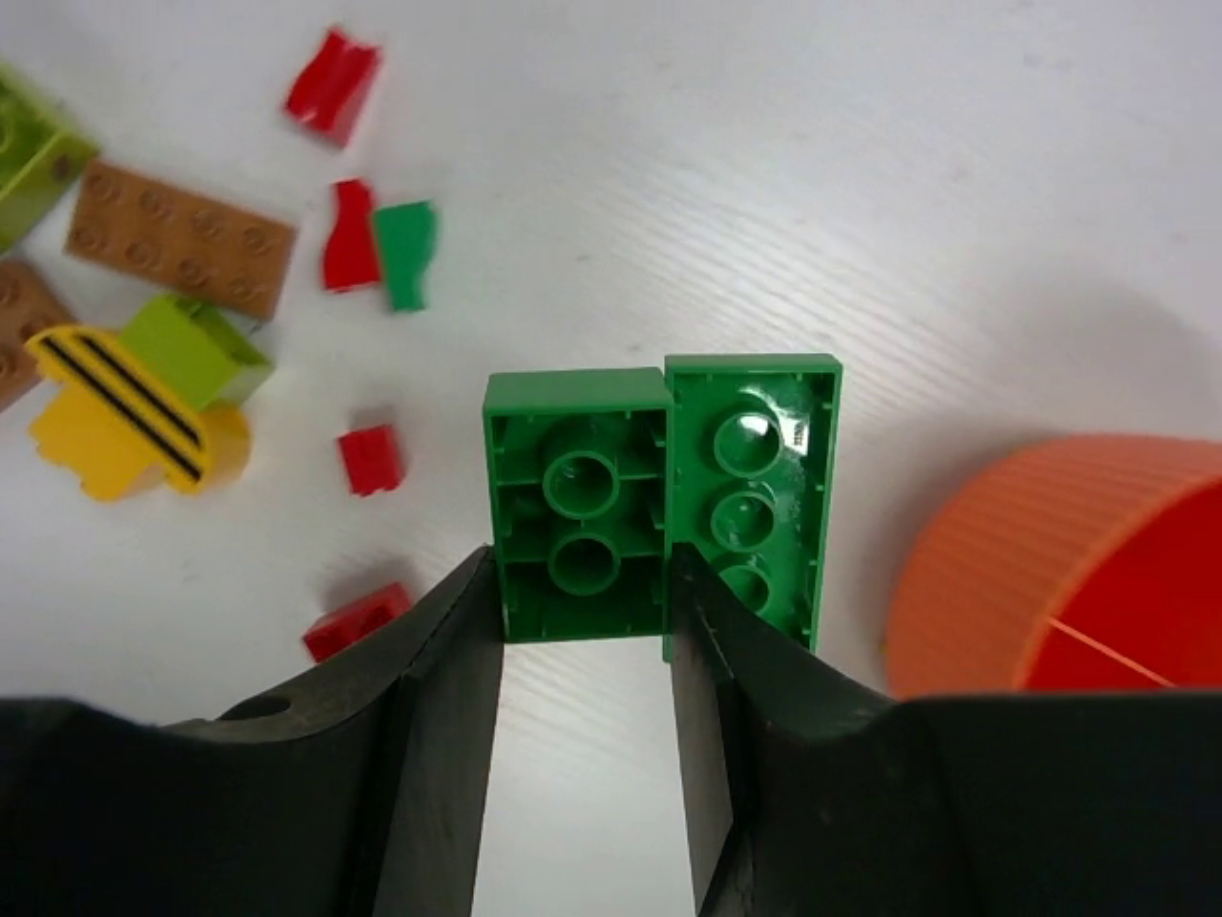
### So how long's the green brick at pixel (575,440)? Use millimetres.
50 millimetres or so.

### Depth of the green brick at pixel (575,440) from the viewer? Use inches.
Somewhere near 5.2 inches.

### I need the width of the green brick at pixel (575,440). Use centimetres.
3.1 centimetres, roughly.

